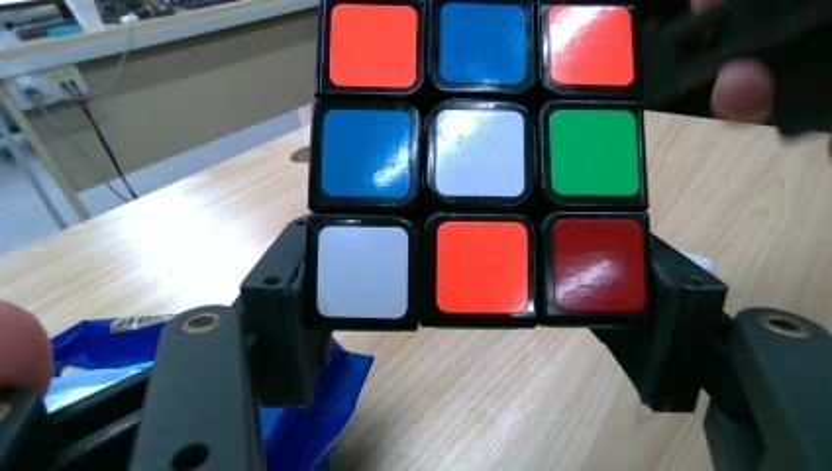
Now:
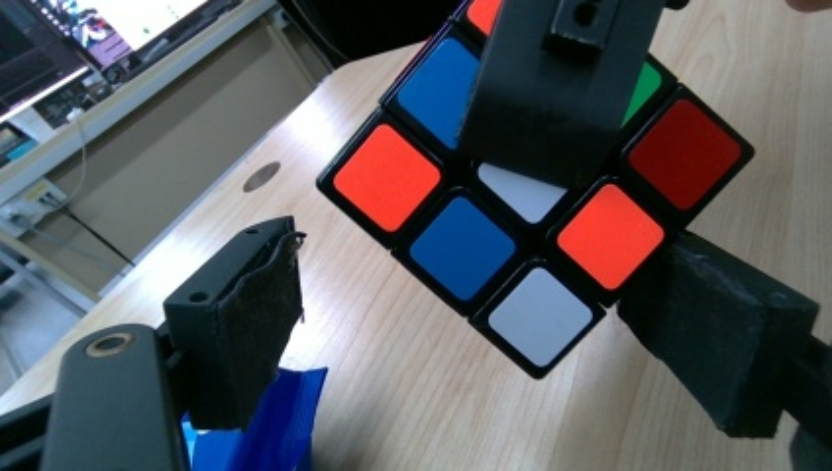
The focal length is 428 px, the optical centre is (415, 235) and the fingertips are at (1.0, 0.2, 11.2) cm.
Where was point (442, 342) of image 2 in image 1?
[471, 372]
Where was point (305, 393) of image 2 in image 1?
[348, 373]
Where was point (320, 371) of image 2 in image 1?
[366, 358]
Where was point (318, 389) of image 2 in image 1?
[363, 374]
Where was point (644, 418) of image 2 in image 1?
out of view
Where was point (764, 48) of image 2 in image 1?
[814, 222]
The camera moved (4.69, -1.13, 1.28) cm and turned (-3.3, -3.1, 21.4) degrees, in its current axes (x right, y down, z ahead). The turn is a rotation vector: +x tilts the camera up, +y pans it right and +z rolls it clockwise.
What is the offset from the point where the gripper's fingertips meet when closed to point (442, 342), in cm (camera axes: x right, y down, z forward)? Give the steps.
Match in image 1: (471, 372)
Lens distortion: small
Without the rotation = (471, 372) rotated by (3.3, 3.1, -21.4) degrees = (535, 313)
Disparity in x = 535 - 442 = 93 px
Pixels from centre = 535 - 415 = 120 px
Depth = (focal length * move right - pixels from centre * move ahead) / disparity = (428 * 4.69 - 120 * 1.28) / 93 = (2007.32 - 153.6) / 93 = 1853.72 / 93 = 19.9 cm
Right of the camera = (x - centre x) * depth / focal length = (442 - 415) * 19.9 / 428 = 1.3 cm
Down from the camera = (y - centre y) * depth / focal length = (342 - 235) * 19.9 / 428 = 5.0 cm
From the fingertips = (right, down, depth) - fingertips = (1.3, 5.0, 19.9) - (1.0, 0.2, 11.2) = (0.3, 4.8, 8.7) cm
Would closing now pinch that exact spot? no
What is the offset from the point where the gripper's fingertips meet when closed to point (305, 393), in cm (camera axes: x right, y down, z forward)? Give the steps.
Match in image 1: (348, 373)
Lens distortion: small
Without the rotation = (348, 373) rotated by (3.3, 3.1, -21.4) degrees = (421, 357)
Disparity in x = 421 - 305 = 116 px
Pixels from centre = 421 - 415 = 6 px
Depth = (focal length * move right - pixels from centre * move ahead) / disparity = (428 * 4.69 - 6 * 1.28) / 116 = (2007.32 - 7.68) / 116 = 1999.64 / 116 = 17.2 cm
Right of the camera = (x - centre x) * depth / focal length = (305 - 415) * 17.2 / 428 = -4.4 cm
Down from the camera = (y - centre y) * depth / focal length = (393 - 235) * 17.2 / 428 = 6.3 cm
From the fingertips = (right, down, depth) - fingertips = (-4.4, 6.3, 17.2) - (1.0, 0.2, 11.2) = (-5.4, 6.1, 6.0) cm
Would closing now pinch that exact spot? no
